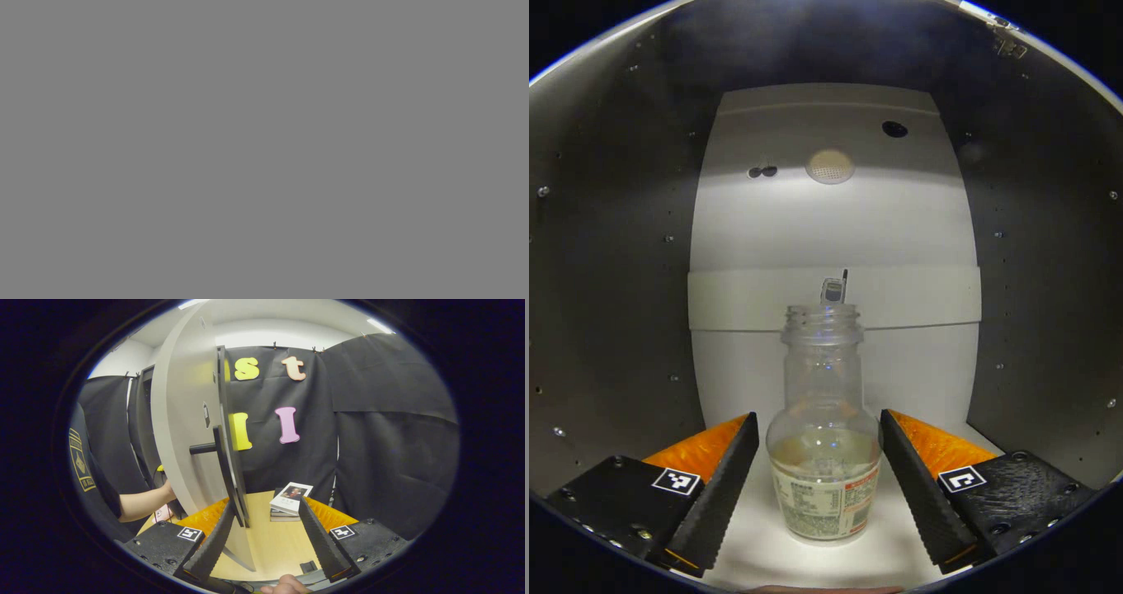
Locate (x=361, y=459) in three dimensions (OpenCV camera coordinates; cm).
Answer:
(70.2, 7.7, 74.4)

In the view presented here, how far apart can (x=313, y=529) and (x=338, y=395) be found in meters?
1.076

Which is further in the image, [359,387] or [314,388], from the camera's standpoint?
[314,388]

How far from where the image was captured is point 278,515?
55.7 cm

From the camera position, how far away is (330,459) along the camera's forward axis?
960 millimetres

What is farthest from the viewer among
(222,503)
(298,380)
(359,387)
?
(298,380)

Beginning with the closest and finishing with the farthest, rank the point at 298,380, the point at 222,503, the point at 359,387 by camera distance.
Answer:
1. the point at 222,503
2. the point at 359,387
3. the point at 298,380

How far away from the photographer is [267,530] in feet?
1.690

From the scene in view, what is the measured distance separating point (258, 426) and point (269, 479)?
42.4cm

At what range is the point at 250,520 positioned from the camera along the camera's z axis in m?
0.586

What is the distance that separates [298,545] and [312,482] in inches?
25.35

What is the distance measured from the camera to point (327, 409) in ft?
2.981

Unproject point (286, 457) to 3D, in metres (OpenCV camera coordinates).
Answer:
(0.161, 0.063, 0.923)

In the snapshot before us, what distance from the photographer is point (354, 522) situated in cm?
7.2

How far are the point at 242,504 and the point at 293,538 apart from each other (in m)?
0.297

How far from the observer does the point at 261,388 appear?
34.79 inches

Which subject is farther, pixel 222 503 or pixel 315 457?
pixel 315 457

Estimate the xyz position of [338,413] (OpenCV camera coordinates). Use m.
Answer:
(0.588, -0.328, 0.881)

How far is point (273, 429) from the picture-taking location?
901mm

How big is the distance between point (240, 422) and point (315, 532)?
0.860 metres

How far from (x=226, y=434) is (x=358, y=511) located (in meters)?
1.144

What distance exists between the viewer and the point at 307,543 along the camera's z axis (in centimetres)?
39.8

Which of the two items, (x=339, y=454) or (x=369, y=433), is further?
(x=339, y=454)
